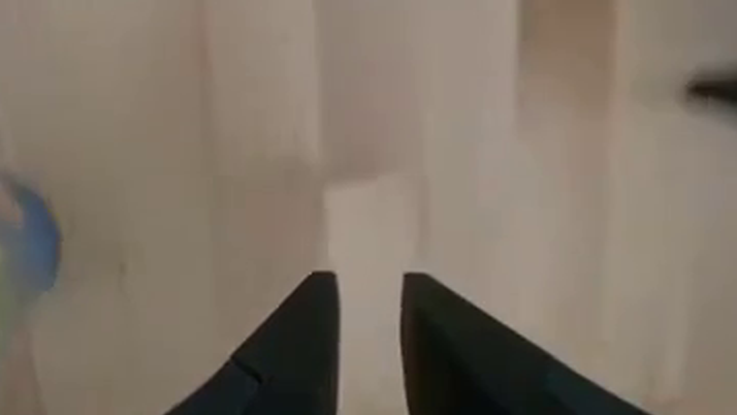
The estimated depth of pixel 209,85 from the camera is twenty-nine centimetres.
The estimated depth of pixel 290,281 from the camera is thirty-two centimetres.
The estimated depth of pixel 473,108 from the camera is thirty-two centimetres.
